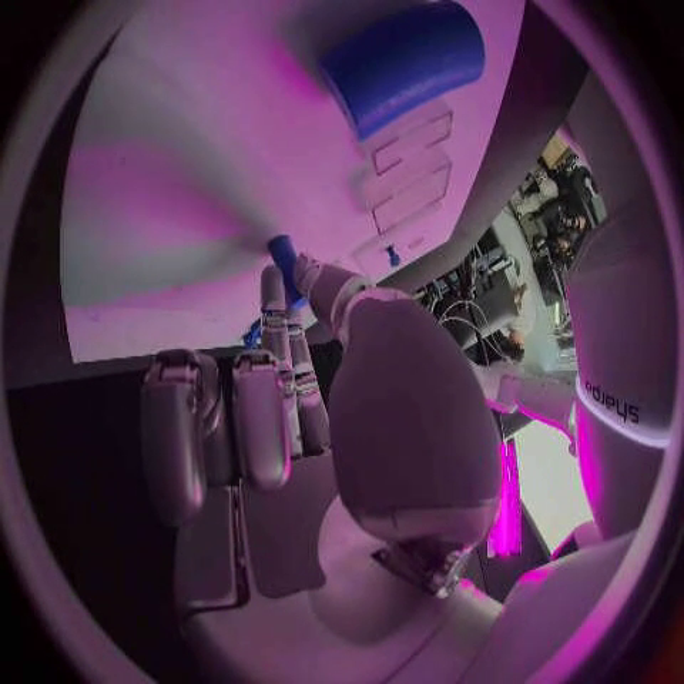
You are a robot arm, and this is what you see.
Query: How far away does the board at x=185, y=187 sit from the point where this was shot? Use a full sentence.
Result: The range from the camera to the board at x=185, y=187 is 63 mm.
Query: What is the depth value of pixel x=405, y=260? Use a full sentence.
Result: Pixel x=405, y=260 appears at a camera distance of 299 mm.
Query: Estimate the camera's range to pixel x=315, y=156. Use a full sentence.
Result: Pixel x=315, y=156 appears at a camera distance of 88 mm.
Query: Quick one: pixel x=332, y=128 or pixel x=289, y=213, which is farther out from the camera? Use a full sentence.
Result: In terms of distance to the camera, between pixel x=289, y=213 and pixel x=332, y=128 the larger belongs to pixel x=289, y=213.
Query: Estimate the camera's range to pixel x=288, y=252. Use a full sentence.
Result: The camera's distance to pixel x=288, y=252 comes out to 119 mm.
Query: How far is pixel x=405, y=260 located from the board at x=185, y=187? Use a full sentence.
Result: The 3D distance between pixel x=405, y=260 and the board at x=185, y=187 comes to 305 mm.
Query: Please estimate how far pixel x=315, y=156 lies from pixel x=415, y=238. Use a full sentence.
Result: The actual distance between pixel x=315, y=156 and pixel x=415, y=238 is close to 191 mm.
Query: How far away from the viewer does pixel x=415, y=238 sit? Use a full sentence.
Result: The estimated depth of pixel x=415, y=238 from the camera is 235 mm.
